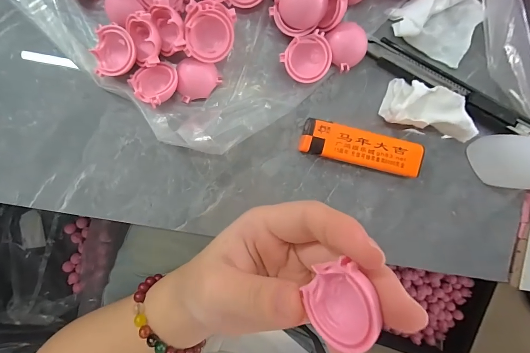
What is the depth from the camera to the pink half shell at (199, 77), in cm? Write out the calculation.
Edge pixels: (189, 57), (189, 103)
Physical size parallel to the image plane ≈ 2.9 cm
Size in pixels = 103 - 57 = 46 px
Focal length ≈ 300 px
Distance = focal length * physical size / size in pixels = 300 * 2.9 / 46 = 18.9 cm
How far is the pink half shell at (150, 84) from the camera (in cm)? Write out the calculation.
Edge pixels: (128, 81), (178, 81)
Physical size parallel to the image plane ≈ 3.1 cm
Size in pixels = 178 - 128 = 50 px
Distance = focal length * physical size / size in pixels = 300 * 3.1 / 50 = 18.6 cm
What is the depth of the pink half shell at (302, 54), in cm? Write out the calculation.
Edge pixels: (279, 57), (332, 57)
Physical size parallel to the image plane ≈ 3.4 cm
Size in pixels = 332 - 279 = 53 px
Distance = focal length * physical size / size in pixels = 300 * 3.4 / 53 = 19.2 cm
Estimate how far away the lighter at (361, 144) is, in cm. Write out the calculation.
Edge pixels: (302, 134), (422, 162)
Physical size parallel to the image plane ≈ 8.3 cm
Size in pixels = sqrt((422 - 302)^2 + (162 - 134)^2) = 123 px
Distance = focal length * physical size / size in pixels = 300 * 8.3 / 123 = 20.2 cm
